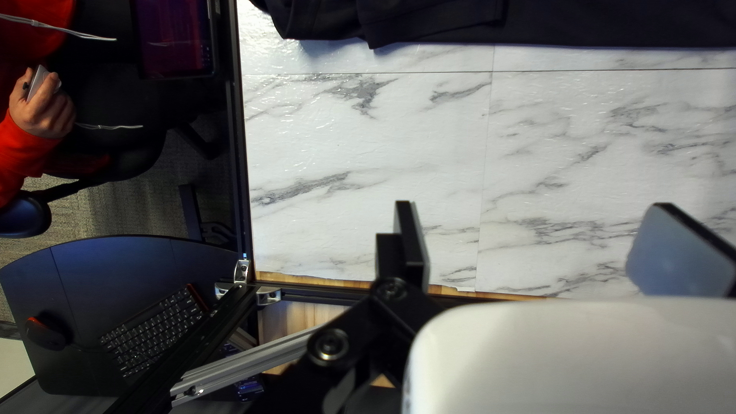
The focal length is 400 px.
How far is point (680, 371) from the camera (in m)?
0.07
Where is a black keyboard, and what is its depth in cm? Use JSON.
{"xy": [153, 322], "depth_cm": 85.7}
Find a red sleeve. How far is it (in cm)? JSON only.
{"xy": [23, 153], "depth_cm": 73.3}
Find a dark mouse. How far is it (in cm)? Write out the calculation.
Position in the image: (45, 334)
Edge pixels: (26, 322), (65, 345)
Size in the image = √((65 - 26)² + (345 - 322)²) = 45 px
Real size ≈ 9.9 cm
Distance from the camera = focal length · real size / size in the image = 400 · 9.9 / 45 = 88.0 cm
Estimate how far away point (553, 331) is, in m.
0.07
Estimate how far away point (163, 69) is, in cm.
58.4
